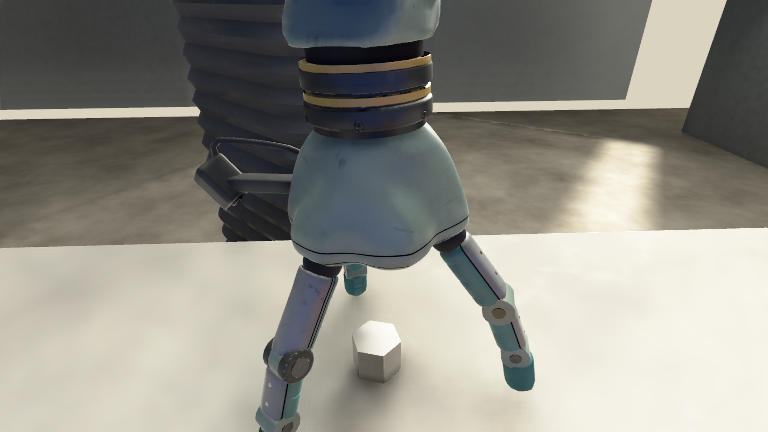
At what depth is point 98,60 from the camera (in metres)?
4.15

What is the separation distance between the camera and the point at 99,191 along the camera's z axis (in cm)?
249.9

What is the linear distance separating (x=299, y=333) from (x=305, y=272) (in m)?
0.03

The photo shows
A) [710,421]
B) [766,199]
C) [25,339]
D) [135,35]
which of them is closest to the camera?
[710,421]

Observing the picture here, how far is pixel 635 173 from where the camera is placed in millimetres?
2688

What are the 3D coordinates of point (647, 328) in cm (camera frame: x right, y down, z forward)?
(20.1, 8.6, 31.0)

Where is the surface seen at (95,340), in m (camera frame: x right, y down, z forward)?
(-0.215, 0.093, 0.303)

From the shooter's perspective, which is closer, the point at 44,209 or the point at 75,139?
the point at 44,209

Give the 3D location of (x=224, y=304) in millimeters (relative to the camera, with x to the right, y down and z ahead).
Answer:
(-132, 73, 338)

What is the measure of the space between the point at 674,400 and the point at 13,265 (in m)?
0.56

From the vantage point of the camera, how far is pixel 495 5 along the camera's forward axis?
4.05 meters

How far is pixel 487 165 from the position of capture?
2.83 meters

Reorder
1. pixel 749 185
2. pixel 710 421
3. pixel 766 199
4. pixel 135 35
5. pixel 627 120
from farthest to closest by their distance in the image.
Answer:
pixel 135 35
pixel 627 120
pixel 749 185
pixel 766 199
pixel 710 421

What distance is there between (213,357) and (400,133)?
0.22m

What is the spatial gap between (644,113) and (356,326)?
15.306 feet

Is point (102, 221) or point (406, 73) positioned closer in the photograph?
point (406, 73)

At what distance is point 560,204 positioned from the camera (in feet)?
7.54

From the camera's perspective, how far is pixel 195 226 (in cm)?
210.9

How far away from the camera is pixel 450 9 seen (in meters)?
4.06

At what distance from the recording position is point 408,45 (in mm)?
163

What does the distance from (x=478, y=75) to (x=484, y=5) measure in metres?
0.67

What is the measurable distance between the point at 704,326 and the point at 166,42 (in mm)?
4859

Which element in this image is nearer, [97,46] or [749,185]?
[749,185]
